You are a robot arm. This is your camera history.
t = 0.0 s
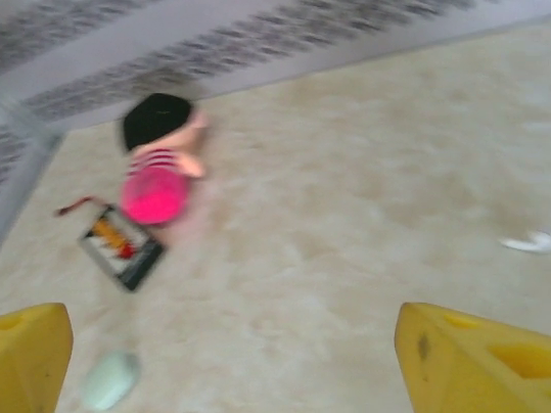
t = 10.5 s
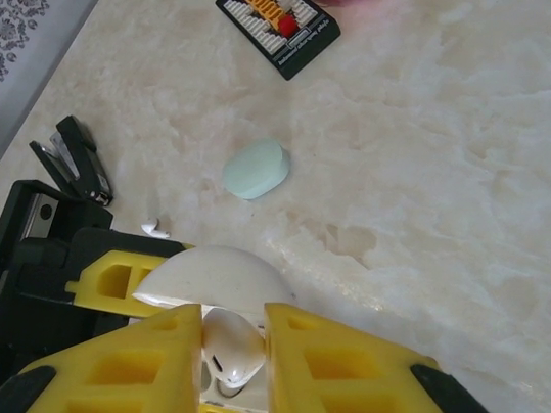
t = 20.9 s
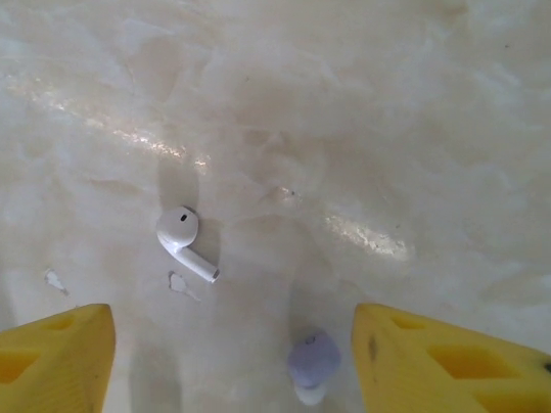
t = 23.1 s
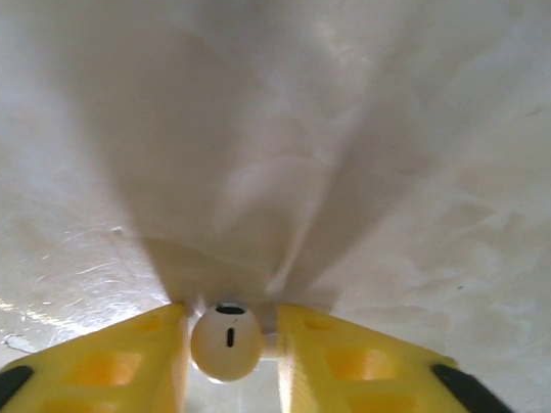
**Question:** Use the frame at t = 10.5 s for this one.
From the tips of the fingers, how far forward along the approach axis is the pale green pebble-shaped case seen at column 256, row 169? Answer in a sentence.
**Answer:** The fingertips would draw level with the pale green pebble-shaped case seen at column 256, row 169 after a forward move of 23.7 centimetres.

